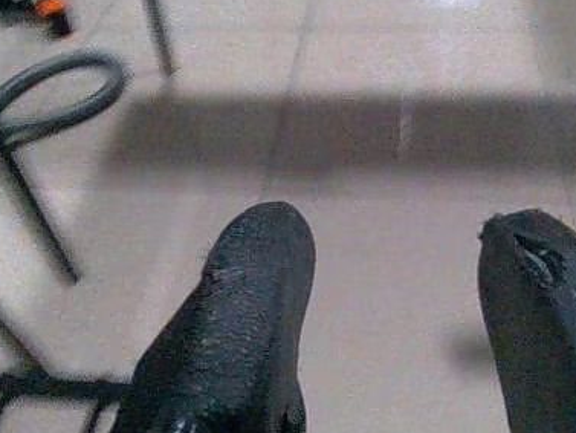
Of the spot at pixel (107, 397) and the spot at pixel (252, 369), the one with the larger depth is the spot at pixel (107, 397).
The camera sees the spot at pixel (251, 363) at a depth of 6.3 cm.
The distance between the camera and the spot at pixel (514, 403) comes out to 7.8 cm.
